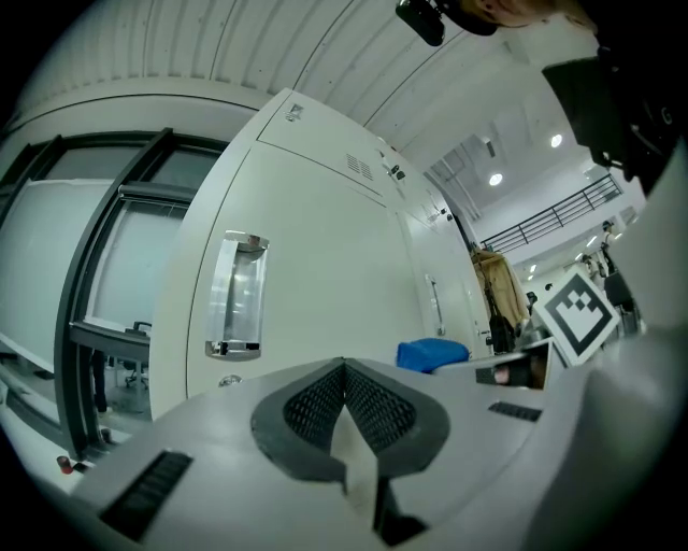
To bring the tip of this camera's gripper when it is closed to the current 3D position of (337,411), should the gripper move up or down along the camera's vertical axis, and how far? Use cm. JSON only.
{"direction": "down", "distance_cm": 3.8}

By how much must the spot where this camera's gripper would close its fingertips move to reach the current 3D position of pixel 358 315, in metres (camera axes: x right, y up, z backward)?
(0.010, 0.009, -0.069)

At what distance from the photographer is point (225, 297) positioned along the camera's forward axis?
0.113 m

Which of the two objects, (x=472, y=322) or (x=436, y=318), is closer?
(x=436, y=318)

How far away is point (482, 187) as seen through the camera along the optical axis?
4.002 metres

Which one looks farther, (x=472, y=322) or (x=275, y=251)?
(x=472, y=322)

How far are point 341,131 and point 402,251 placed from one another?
0.380 m

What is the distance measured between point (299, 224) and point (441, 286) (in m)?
0.316

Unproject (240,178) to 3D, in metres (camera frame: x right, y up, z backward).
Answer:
(-0.120, 0.115, -0.154)

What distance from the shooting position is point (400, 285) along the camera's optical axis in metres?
0.241

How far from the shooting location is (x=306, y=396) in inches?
2.71

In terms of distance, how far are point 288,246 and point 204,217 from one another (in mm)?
88

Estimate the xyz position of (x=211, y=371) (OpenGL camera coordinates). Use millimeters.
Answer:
(-96, -70, -89)

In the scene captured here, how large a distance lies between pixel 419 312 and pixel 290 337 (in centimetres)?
20.5

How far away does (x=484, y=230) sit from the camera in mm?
4669

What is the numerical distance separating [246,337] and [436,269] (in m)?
0.378

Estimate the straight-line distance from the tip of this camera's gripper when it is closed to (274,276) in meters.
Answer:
0.095

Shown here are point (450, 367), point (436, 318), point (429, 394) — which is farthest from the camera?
point (436, 318)

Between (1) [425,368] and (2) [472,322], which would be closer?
(1) [425,368]

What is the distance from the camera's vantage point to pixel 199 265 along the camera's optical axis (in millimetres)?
108

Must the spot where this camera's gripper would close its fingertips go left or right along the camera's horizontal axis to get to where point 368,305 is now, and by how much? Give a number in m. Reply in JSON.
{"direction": "right", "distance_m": 0.023}

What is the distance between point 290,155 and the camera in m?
0.214

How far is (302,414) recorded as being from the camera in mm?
64

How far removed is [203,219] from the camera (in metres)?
0.120

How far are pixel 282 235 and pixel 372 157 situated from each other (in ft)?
1.310

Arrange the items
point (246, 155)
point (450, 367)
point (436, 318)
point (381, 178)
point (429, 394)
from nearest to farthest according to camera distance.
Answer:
point (429, 394), point (450, 367), point (246, 155), point (436, 318), point (381, 178)

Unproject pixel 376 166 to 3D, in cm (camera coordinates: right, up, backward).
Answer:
(9.1, 29.6, -38.2)
